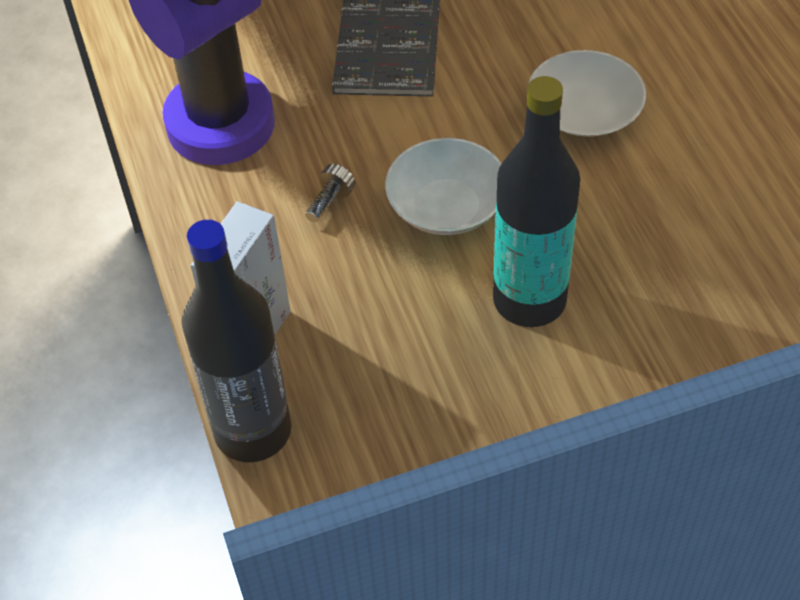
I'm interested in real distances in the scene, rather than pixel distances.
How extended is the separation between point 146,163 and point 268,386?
42.1 cm

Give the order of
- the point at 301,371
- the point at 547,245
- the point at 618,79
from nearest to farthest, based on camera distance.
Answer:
the point at 547,245
the point at 301,371
the point at 618,79

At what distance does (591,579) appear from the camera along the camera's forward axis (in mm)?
980

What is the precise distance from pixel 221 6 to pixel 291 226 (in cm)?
24.5

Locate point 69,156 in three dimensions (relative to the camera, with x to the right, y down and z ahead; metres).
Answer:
(-0.582, -0.253, 2.389)

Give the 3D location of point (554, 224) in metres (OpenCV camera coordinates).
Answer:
(0.141, -0.069, 1.242)

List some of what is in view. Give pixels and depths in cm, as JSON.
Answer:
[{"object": "bottle", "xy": [234, 353], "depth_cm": 114.2}]

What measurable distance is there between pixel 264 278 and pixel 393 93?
1.203 feet

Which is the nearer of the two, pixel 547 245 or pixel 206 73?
pixel 547 245

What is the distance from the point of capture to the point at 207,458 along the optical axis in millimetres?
2024

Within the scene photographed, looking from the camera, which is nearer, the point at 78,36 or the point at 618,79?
the point at 618,79

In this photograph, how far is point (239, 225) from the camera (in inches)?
49.62

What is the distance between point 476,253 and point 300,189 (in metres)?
0.21

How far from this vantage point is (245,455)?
1.28 metres

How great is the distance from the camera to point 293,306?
1397 millimetres

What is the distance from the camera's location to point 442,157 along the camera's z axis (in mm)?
1484

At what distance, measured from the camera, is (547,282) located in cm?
131.3

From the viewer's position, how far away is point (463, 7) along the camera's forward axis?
1650 mm
